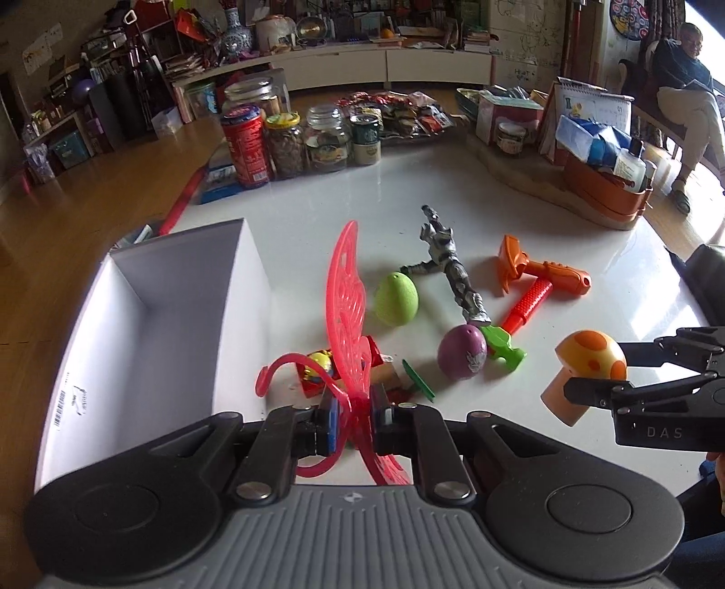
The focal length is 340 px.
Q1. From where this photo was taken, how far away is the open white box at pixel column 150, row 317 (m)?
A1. 0.405 meters.

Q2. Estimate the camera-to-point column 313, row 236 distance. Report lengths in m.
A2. 0.486 meters.

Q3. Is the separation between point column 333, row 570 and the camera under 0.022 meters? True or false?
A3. False.

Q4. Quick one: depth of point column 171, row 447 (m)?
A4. 0.072 meters.

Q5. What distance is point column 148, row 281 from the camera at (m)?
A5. 0.375 meters.

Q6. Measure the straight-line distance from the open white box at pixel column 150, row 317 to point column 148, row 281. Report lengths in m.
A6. 0.059 meters.

